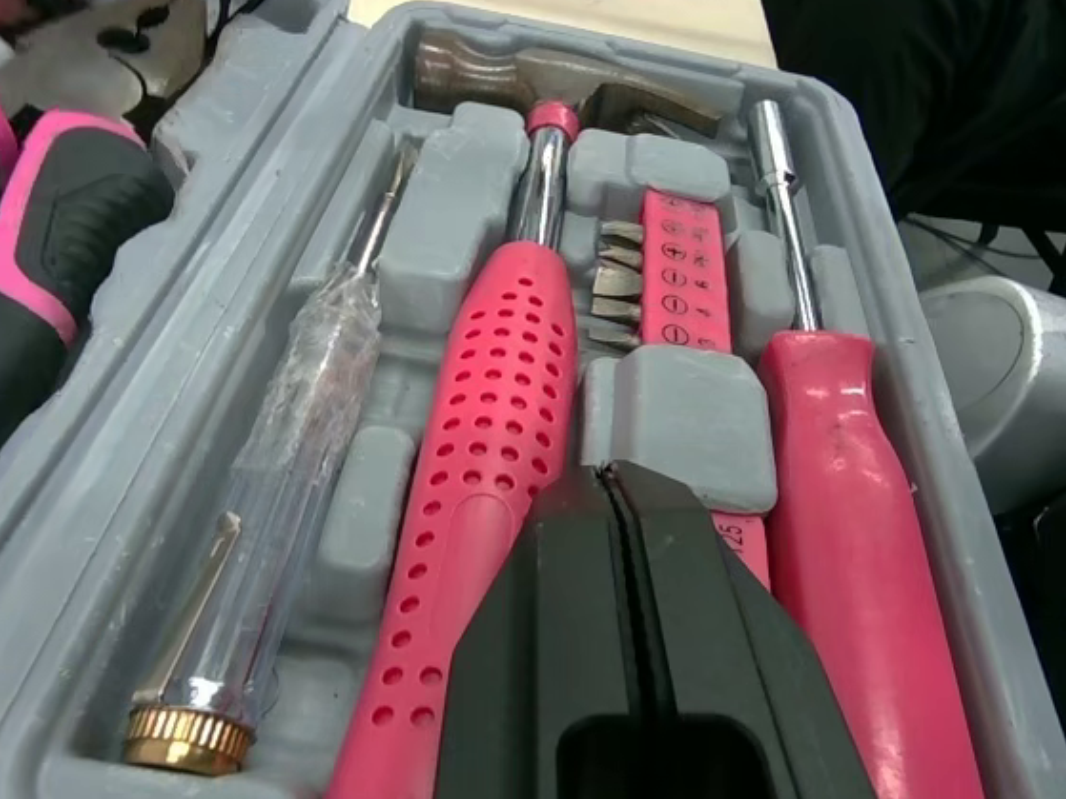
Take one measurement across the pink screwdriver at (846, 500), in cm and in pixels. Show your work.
Actual size ≈ 2.1 cm
Edges: (770, 518), (910, 485)
Size in the image = √((910 - 770)² + (518 - 485)²) = 144 px
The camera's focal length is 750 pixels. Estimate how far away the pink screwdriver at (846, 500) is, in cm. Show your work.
Distance = focal length × actual size / size in the image = 750 × 2.1 / 144 = 10.9 cm
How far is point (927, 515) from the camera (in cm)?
11.1
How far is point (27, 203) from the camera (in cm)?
11.3
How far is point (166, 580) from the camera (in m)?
0.090
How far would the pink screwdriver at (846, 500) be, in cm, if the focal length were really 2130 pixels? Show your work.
Distance = focal length × actual size / size in the image = 2130 × 2.1 / 144 = 31.1 cm
